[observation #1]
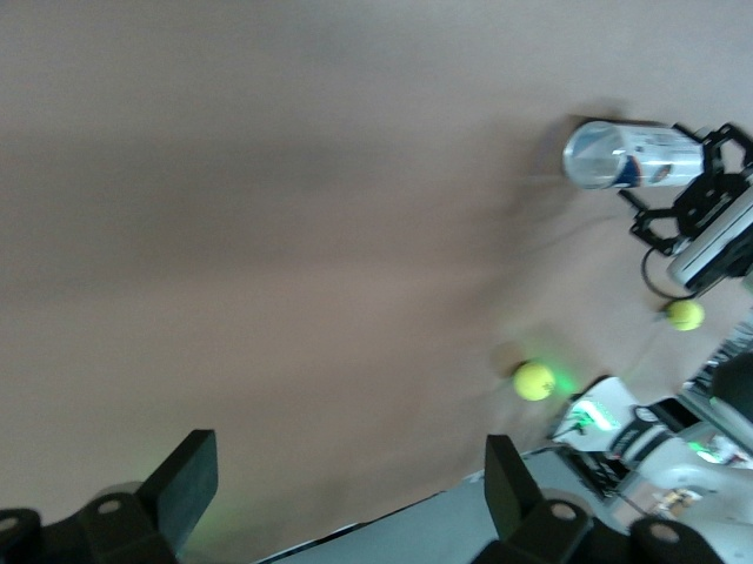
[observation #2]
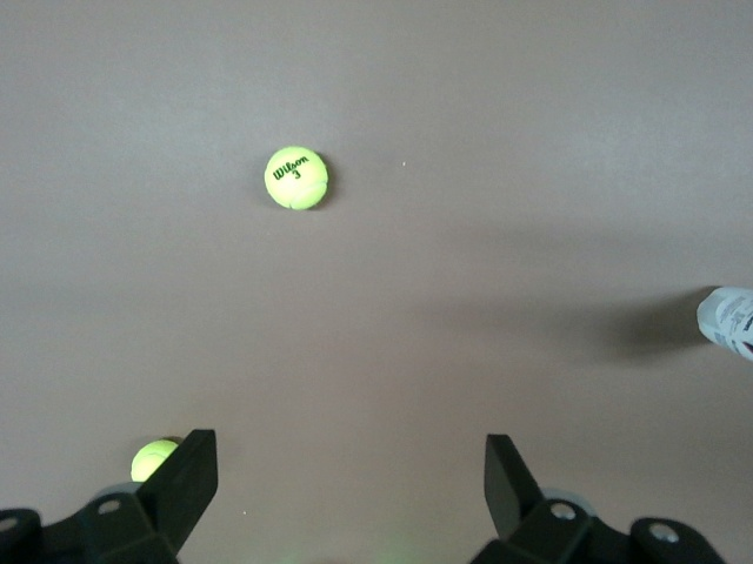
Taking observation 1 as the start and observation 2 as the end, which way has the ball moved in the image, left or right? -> Left.
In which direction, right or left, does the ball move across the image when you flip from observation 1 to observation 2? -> Left.
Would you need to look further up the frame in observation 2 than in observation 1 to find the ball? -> Yes.
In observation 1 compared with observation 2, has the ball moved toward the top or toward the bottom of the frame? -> Toward the bottom.
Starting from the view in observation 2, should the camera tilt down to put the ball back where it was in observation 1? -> No.
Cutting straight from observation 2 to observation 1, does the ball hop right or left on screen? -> Right.
